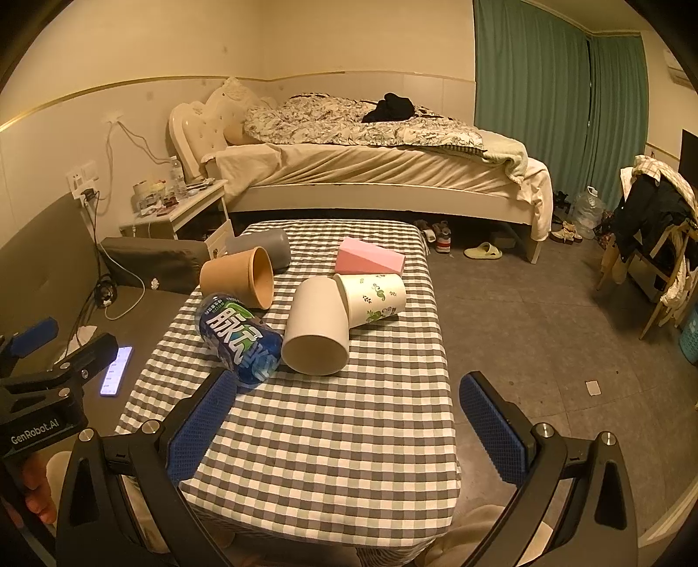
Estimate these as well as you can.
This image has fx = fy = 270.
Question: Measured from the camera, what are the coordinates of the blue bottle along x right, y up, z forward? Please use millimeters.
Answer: (-98, -53, 245)

